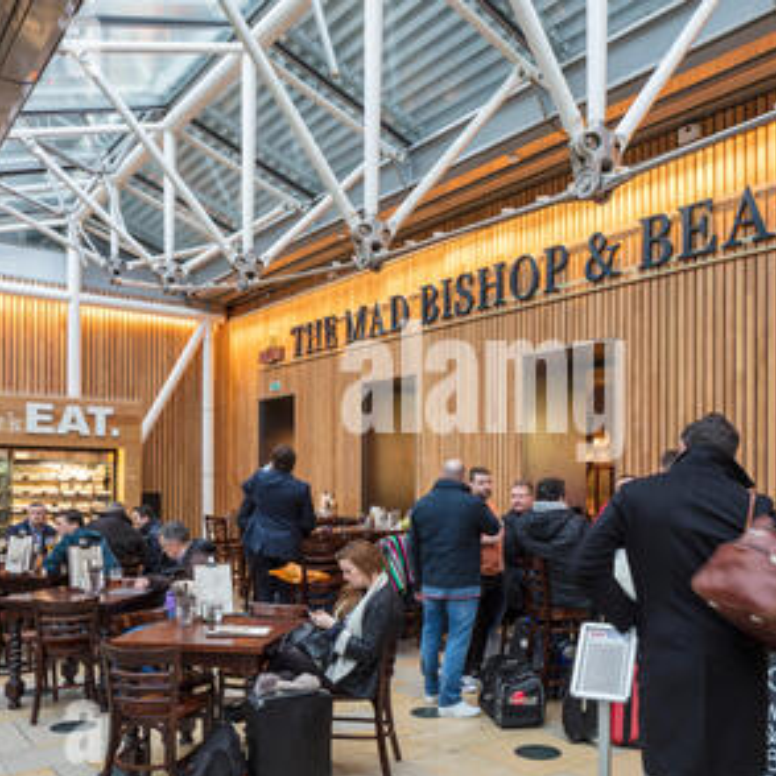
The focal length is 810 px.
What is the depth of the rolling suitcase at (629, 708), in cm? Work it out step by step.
Edges: (633, 668), (633, 748)
True span: about 38.7 cm
Span in the image = 748 - 668 = 80 px
Depth = focal length * true span / span in the image = 810 * 38.7 / 80 = 391.8 cm
